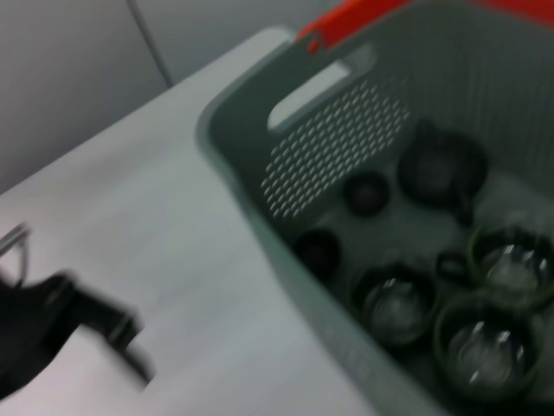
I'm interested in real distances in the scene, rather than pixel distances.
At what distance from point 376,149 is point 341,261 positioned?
12.0 centimetres

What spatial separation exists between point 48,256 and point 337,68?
0.42 metres

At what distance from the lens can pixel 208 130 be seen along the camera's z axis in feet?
1.20

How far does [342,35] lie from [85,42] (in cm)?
44.7

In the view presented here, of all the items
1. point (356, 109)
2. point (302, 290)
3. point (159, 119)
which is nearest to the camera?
point (302, 290)

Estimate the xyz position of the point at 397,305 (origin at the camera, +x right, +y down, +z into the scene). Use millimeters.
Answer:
(102, 83, 463)

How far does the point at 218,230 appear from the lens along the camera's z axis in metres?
0.56

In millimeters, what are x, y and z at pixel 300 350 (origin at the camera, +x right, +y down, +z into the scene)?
(16, 121, 458)

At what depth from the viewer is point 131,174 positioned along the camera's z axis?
25.70 inches

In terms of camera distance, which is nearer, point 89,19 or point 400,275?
point 400,275

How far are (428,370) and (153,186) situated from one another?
37.4 cm

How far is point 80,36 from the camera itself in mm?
718

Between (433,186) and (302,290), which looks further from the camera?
(433,186)

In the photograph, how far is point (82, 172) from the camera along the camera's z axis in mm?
679

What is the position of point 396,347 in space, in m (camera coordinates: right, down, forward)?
(0.094, 0.113, 0.437)

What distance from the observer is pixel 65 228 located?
625 millimetres

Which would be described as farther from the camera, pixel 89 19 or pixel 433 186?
pixel 89 19

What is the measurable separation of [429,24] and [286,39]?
32.2 centimetres

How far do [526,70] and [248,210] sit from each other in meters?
0.26

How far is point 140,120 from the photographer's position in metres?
0.72

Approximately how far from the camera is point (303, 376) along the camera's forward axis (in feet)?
1.45

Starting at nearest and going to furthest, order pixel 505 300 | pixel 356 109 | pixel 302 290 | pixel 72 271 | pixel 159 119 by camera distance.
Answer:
1. pixel 302 290
2. pixel 505 300
3. pixel 356 109
4. pixel 72 271
5. pixel 159 119

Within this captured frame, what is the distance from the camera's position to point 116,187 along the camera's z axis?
64.5 cm
